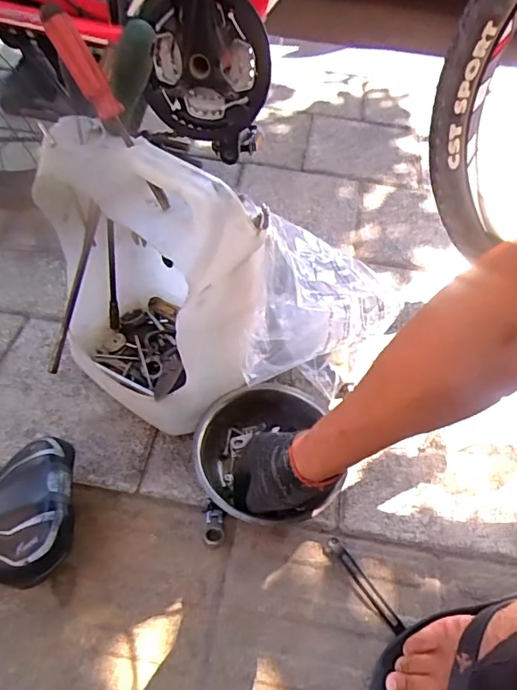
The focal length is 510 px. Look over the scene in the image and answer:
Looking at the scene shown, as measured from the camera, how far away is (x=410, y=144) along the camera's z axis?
1.177 metres

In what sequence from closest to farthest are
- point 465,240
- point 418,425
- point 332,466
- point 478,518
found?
point 418,425, point 332,466, point 478,518, point 465,240

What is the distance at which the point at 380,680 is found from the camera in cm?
49.9

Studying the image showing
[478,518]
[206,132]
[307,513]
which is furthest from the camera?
[206,132]

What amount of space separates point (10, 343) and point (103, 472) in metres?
0.259

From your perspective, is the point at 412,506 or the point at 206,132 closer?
the point at 412,506

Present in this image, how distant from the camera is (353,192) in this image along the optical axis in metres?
1.038

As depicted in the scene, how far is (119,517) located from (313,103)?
1.069 m

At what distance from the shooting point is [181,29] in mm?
635

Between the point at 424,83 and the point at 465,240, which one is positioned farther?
the point at 424,83

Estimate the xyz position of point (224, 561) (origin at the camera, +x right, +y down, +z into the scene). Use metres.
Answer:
(-0.039, 0.252, 0.580)

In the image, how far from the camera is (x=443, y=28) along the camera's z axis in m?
2.349

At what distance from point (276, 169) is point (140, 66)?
63.7 centimetres

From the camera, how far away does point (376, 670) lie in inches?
19.91

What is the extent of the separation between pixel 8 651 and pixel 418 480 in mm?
509

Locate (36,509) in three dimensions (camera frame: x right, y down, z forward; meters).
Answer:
(-0.216, 0.161, 0.487)

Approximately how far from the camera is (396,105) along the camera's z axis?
1.291 meters

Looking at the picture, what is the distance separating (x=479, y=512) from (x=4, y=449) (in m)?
0.608

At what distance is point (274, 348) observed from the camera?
620 mm

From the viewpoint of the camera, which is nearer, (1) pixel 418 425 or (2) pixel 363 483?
(1) pixel 418 425

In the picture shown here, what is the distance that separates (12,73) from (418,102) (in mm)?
931

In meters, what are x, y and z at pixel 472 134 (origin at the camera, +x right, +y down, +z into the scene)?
(0.291, -0.284, 0.703)

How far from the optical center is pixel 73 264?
61.0 centimetres
